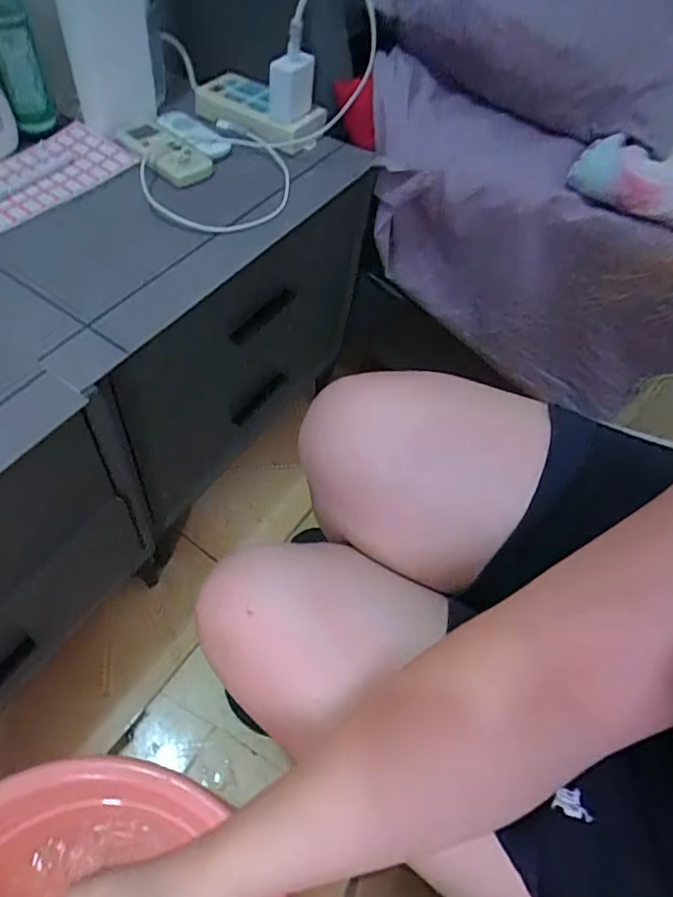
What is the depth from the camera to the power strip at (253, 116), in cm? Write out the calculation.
Edges: (196, 87), (317, 130)
Real size parallel to the image plane ≈ 16.5 cm
Apparent size = √((317 − 196)² + (130 − 87)²) = 128 px
Focal length ≈ 530 px
Depth = focal length × real size ÷ apparent size = 530 × 16.5 ÷ 128 = 68.3 cm
